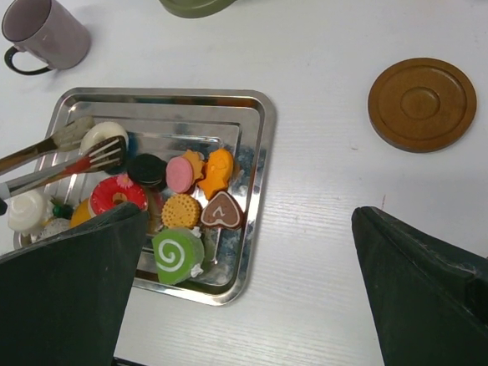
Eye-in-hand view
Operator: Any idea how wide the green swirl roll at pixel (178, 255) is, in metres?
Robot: 0.053 metres
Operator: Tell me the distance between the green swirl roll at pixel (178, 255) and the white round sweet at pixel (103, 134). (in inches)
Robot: 7.8 inches
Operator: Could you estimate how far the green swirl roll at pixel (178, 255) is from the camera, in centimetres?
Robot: 39.1 centimetres
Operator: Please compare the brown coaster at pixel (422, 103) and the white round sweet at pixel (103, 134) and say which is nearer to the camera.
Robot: the brown coaster
